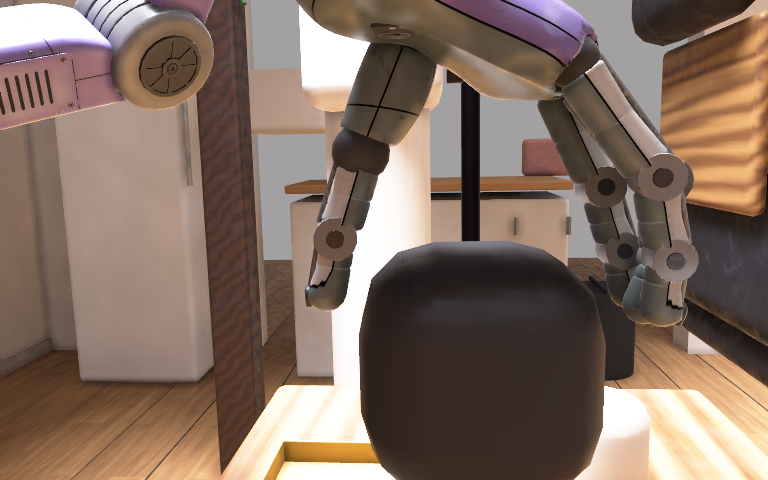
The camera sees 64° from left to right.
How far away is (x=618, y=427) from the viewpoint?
19.62 inches

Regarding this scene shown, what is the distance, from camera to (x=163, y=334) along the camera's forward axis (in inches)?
113.88

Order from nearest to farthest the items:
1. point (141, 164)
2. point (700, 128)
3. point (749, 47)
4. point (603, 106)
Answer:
point (603, 106) < point (749, 47) < point (700, 128) < point (141, 164)

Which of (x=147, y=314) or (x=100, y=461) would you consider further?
(x=147, y=314)

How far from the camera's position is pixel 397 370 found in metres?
0.202

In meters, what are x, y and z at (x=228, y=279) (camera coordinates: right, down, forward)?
(-0.478, 0.121, 1.874)

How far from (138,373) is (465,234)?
1.885m

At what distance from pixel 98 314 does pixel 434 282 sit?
3049mm

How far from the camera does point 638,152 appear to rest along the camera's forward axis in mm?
189

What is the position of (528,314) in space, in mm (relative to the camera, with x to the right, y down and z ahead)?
(47, 24, 197)

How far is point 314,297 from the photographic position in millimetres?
236

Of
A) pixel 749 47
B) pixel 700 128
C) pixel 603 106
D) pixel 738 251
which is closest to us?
pixel 603 106

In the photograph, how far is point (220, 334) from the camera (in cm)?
190.2

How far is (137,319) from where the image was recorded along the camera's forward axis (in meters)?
2.892

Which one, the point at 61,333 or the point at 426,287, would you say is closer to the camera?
the point at 426,287

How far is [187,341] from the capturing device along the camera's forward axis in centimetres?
288.8

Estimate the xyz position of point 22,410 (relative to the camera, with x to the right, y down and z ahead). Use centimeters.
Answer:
(-157.8, 74.4, 266.2)

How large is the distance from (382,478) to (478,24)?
0.483 m

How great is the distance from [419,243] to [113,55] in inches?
40.39

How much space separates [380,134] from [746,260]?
51.81 inches

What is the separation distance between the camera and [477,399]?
198 millimetres

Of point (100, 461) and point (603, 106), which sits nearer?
point (603, 106)
